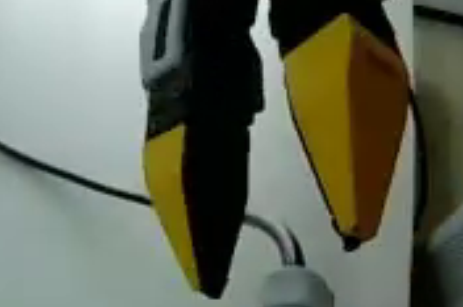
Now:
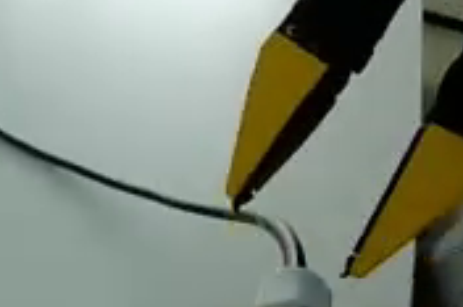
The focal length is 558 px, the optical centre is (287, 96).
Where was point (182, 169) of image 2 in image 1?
hidden
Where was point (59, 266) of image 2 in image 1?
[59, 270]
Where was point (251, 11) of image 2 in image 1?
hidden
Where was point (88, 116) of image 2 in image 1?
[83, 122]
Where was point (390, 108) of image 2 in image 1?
hidden
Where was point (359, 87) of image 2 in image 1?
hidden
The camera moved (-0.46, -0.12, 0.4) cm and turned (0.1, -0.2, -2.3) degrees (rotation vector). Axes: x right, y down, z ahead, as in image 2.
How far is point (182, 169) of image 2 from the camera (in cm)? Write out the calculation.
Same point in image 1: hidden, so can't triangulate
Depth by eye: about 36.1 cm
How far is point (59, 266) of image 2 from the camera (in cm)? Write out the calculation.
Same point in image 1: (59, 270)
Lens distortion: too large to triangulate
Depth by eye: about 27.9 cm
